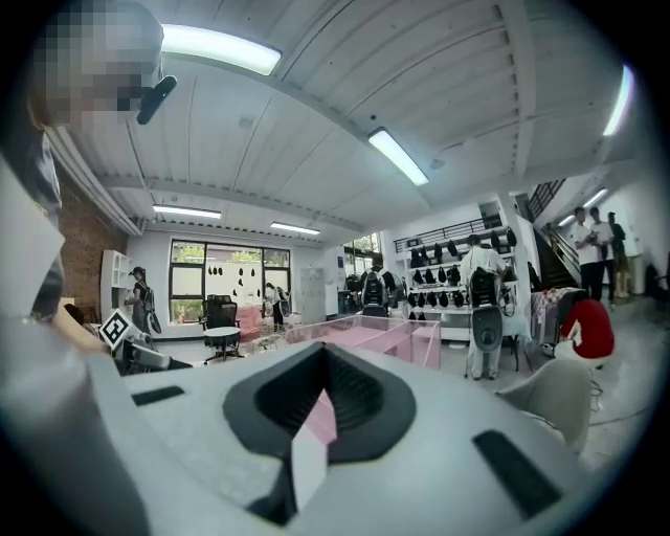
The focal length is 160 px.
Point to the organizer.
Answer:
[365, 337]

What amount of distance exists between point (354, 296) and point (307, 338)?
5729 millimetres

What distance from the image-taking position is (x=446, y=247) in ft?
7.73

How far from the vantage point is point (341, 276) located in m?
6.02

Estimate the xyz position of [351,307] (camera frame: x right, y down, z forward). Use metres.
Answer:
(0.862, 1.490, 5.803)

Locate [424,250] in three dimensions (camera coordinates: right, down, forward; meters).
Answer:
(1.718, -0.302, 2.565)

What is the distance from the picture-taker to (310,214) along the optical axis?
331.8 centimetres

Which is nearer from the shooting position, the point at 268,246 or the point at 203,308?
the point at 203,308

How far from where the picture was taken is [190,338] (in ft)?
9.70

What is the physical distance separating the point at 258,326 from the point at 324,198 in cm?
283.4

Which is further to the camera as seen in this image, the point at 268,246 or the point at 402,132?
the point at 268,246

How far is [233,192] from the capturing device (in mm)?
2308

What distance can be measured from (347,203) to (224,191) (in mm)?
2269

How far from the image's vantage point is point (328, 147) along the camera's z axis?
1.65 meters

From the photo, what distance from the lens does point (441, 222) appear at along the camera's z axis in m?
6.81

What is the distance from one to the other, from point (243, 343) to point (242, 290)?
5.933 ft

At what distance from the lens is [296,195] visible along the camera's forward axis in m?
2.67

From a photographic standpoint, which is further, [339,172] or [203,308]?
[203,308]
